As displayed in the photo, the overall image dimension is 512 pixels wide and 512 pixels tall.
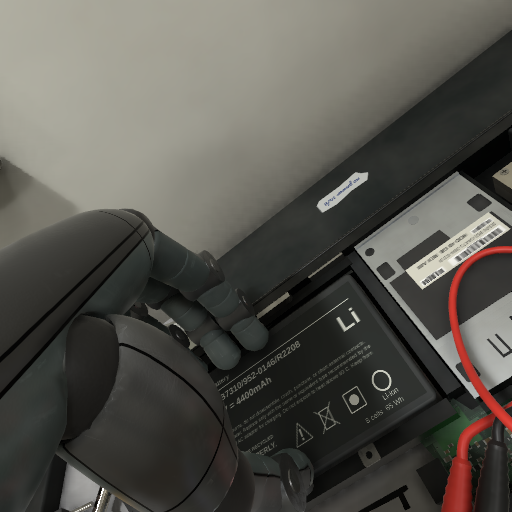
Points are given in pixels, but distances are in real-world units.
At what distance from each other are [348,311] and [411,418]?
0.058 metres

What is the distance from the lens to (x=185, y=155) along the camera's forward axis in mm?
268

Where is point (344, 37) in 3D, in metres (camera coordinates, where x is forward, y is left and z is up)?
(0.243, -0.055, 0.136)

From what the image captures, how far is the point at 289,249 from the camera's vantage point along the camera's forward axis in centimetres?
27.7

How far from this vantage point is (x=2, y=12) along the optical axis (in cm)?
19.1

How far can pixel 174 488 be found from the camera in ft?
0.296

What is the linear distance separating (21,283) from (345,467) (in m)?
0.154

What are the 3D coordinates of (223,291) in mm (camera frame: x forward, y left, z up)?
(194, 16, -18)

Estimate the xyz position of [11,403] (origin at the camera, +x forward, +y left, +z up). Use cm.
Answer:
(6.2, 3.9, -2.3)

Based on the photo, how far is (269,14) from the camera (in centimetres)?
22.3

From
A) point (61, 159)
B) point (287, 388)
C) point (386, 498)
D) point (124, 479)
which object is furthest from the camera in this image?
point (61, 159)

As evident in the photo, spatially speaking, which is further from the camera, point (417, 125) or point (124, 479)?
point (417, 125)

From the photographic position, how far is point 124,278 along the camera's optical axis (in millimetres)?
108

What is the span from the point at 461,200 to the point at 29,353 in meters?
0.203

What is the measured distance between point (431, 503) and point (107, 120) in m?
0.257

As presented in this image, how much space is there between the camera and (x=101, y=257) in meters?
0.102

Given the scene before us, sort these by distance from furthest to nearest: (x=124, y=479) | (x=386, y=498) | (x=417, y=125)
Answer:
(x=417, y=125), (x=386, y=498), (x=124, y=479)

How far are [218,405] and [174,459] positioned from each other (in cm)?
1.7

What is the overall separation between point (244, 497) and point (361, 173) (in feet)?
0.732

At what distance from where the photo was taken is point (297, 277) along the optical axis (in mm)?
233

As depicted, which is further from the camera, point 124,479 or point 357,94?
point 357,94

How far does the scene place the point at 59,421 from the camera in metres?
0.071

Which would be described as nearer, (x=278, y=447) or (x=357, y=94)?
(x=278, y=447)
